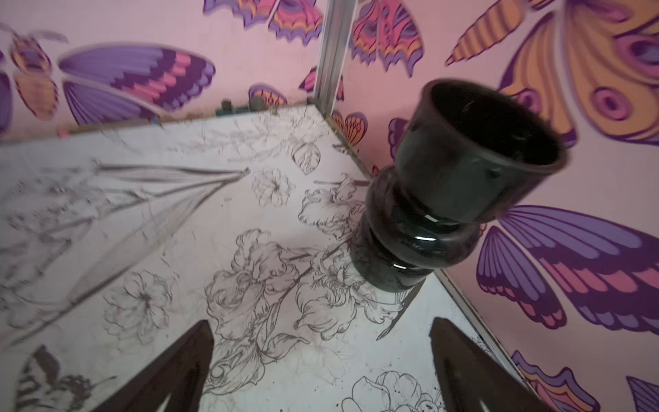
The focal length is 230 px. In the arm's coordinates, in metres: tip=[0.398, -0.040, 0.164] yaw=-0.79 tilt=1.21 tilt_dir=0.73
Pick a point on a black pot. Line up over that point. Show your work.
Black pot: pixel (479, 150)
Spot straight below the gripper: (301, 383)
Offset right in the image ≈ 0.075 m
Offset up in the image ≈ 0.075 m
Image right, in the arm's axes = (cos(yaw), sin(yaw)) = (cos(-0.79), sin(-0.79)) = (0.704, -0.710)
Image up, in the arm's axes = (-sin(yaw), cos(yaw)) = (0.710, 0.704)
Move = offset right × image right + offset up × image up = 0.075 × (0.704, -0.710) + 0.075 × (0.710, 0.704) = (0.106, 0.000) m
Target = tip + move = (0.398, -0.040) + (0.106, 0.000) = (0.504, -0.040) m
Distance to move = √(0.106² + 0.000²) = 0.106 m
Lined up before moving (within 0.02 m)? 0.106 ≥ 0.02, so no
